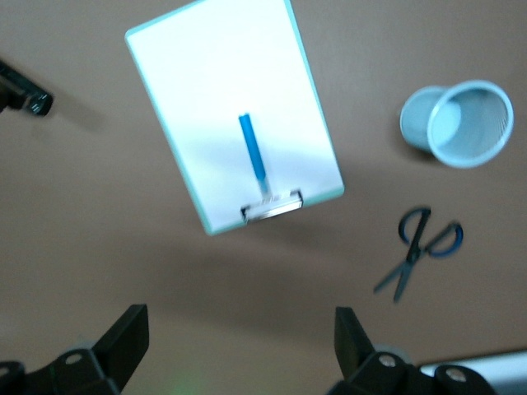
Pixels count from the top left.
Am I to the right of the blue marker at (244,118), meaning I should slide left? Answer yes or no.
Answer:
yes
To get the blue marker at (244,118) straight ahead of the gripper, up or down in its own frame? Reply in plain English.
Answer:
In the gripper's frame, pointing straight at the blue marker at (244,118) requires the gripper to move up.
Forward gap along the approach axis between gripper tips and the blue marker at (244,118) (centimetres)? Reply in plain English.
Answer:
The remaining forward travel before the fingers are even with the blue marker at (244,118) is 29.5 cm.
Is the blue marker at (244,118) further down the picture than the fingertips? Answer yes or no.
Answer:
No.
